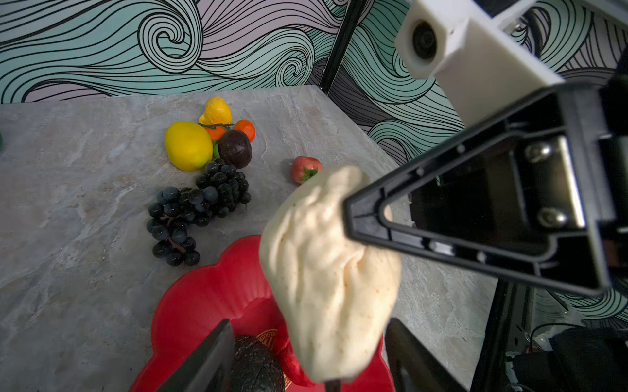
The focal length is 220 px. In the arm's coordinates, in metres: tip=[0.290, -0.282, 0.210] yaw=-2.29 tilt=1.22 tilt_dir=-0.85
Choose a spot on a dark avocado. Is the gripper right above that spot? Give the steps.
Dark avocado: at (256, 369)
Spot straight below the gripper: (310, 324)
Gap right in the picture ≈ 0.002 m
Gap up in the picture ≈ -0.001 m
Picture right, in the arm's axes = (cos(yaw), sin(yaw)) = (cos(-2.29), sin(-2.29)) = (-0.659, -0.752)
Picture up, in the arm's axes = (-sin(yaw), cos(yaw)) = (0.752, -0.659)
Move = gap right * picture right + gap up * picture up = 0.002 * (-0.659, -0.752) + (-0.001) * (0.752, -0.659) = (-0.002, -0.001) m
Target = tip + move = (0.290, -0.282) + (-0.002, -0.001) = (0.288, -0.283) m
Length of the move = sqrt((-0.002)^2 + (-0.001)^2) = 0.002 m
Lined up (within 0.02 m)? 0.002 < 0.02, so yes
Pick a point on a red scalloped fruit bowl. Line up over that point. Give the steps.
Red scalloped fruit bowl: at (225, 290)
Spot straight below the gripper: (310, 324)
Gap right in the picture ≈ -0.041 m
Gap up in the picture ≈ 0.071 m
Picture right, in the arm's axes = (cos(yaw), sin(yaw)) = (cos(-2.29), sin(-2.29)) = (-0.659, -0.752)
Picture up, in the arm's axes = (-sin(yaw), cos(yaw)) = (0.752, -0.659)
Move = gap right * picture right + gap up * picture up = -0.041 * (-0.659, -0.752) + 0.071 * (0.752, -0.659) = (0.080, -0.016) m
Target = tip + move = (0.290, -0.282) + (0.080, -0.016) = (0.370, -0.298) m
Length of the move = sqrt(0.080^2 + (-0.016)^2) = 0.082 m
Lined up to begin with (within 0.02 m)? 0.082 >= 0.02, so no
